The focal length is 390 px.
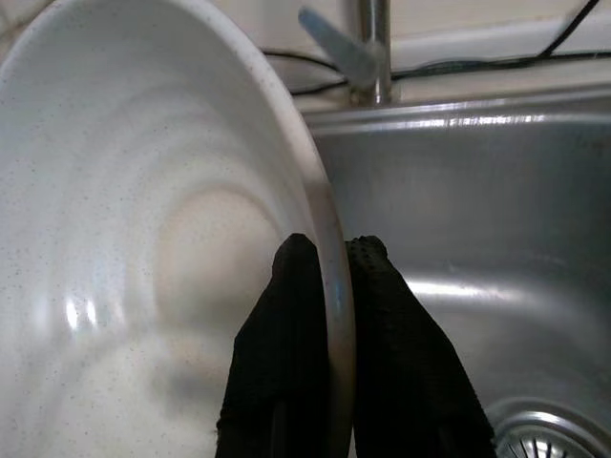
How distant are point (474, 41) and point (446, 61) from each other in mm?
30

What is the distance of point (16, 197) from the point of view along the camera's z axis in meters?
0.141

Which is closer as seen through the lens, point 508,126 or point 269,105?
point 269,105

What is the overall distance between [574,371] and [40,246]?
37.7 cm

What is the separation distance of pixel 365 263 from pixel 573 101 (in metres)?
0.291

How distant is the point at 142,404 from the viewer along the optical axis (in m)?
0.149

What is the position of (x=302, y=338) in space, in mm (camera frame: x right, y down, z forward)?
(0, 18, 62)

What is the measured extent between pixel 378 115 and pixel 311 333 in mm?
271

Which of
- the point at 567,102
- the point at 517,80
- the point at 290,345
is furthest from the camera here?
the point at 517,80

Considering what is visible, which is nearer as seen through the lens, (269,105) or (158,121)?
(269,105)

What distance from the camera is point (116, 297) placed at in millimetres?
156

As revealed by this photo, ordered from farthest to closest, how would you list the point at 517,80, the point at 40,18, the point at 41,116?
the point at 517,80, the point at 41,116, the point at 40,18

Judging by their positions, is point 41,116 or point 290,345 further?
point 41,116

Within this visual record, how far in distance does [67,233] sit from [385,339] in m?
0.141

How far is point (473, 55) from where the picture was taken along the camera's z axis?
33.8 cm

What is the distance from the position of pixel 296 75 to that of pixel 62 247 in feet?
0.909

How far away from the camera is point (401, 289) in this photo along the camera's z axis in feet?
0.228

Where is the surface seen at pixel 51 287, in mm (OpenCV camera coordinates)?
(-102, 25, 153)

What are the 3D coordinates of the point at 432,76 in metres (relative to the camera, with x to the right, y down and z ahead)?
(0.119, -0.136, 0.347)

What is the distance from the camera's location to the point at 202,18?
7.7 cm

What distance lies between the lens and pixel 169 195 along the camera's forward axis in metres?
0.145

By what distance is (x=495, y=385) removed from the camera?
314mm

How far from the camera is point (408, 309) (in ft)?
0.214
